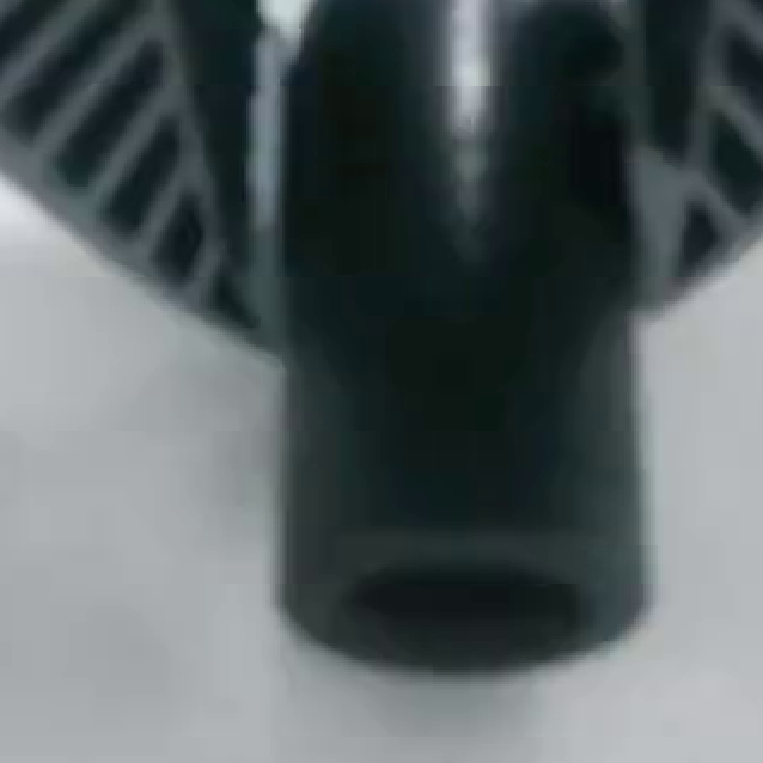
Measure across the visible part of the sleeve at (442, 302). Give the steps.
Physical size ≈ 4.1 cm
Endpoints: (283, 302), (635, 302)
Apparent size = 635 - 283 = 352 px
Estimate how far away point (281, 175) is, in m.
0.13
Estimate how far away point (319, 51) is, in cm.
12.5
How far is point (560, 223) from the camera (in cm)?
11.8
